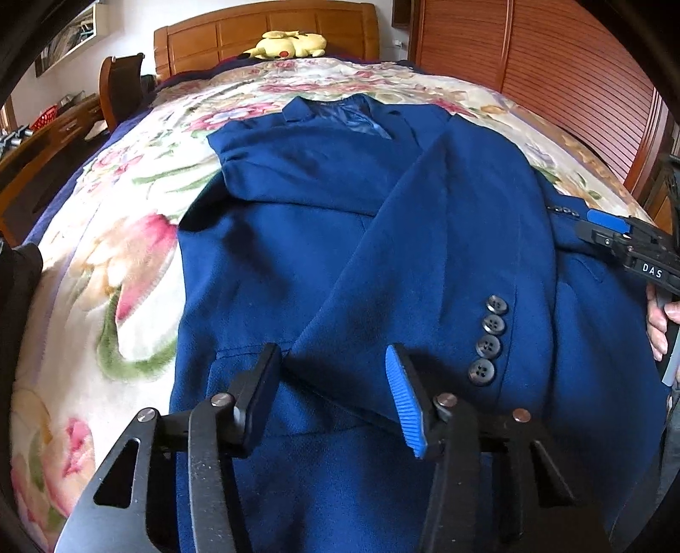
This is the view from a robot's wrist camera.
Find the depth of the sleeve at pixel (425, 264). Measure in cm. Don't guess: give "None" if it isn't shown.
Answer:
15.0
What's the depth of the bed at pixel (128, 264) in this frame? Measure in cm. Don't guess: give "None" if it isn't shown.
Answer:
17.7
Check whether the camera can see a navy blue blazer.
Answer:
Yes
Looking at this photo, what's the depth of the point at (442, 429)? Measure in cm.
Answer:
6.3
How far from the camera would you say the point at (317, 441) is? Measure in cm.
Answer:
10.1
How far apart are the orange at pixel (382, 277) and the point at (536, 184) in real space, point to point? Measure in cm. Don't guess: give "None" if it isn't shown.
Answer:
None
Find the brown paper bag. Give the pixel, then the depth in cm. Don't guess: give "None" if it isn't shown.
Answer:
None
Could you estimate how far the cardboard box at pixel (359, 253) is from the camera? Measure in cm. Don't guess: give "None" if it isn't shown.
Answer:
None
